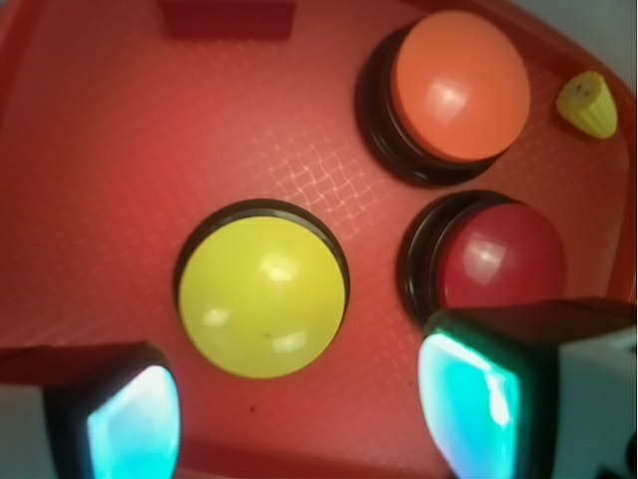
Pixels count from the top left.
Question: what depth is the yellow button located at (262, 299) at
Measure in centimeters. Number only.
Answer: 13.5

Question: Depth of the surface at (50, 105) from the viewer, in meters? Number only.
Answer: 0.151

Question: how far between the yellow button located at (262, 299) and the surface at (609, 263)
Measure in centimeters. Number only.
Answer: 23.2

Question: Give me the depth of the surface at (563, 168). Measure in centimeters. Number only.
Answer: 19.2

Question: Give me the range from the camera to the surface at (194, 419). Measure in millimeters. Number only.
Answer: 170

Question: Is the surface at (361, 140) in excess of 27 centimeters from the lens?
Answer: no

